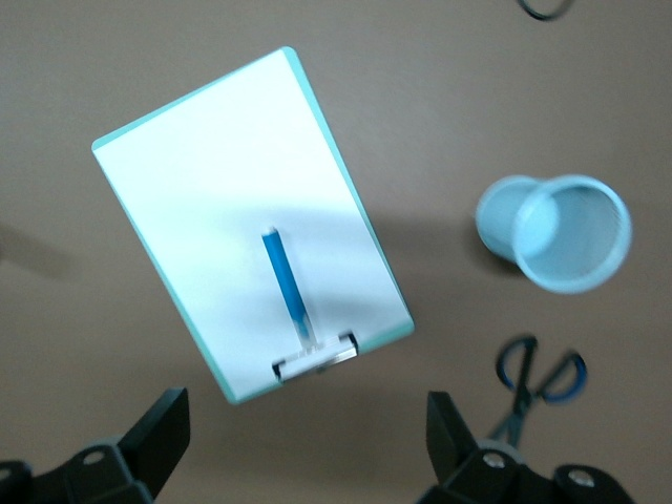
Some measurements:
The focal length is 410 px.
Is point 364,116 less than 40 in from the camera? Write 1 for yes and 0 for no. 1
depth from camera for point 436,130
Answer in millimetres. Roughly 395 mm.
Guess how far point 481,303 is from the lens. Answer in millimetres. Close to 428 mm.
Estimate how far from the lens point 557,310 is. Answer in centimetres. Somewhere near 42.9 cm.
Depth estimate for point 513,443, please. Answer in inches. Estimated at 18.0 in.
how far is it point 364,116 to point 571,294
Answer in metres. I'd say 0.284 m.
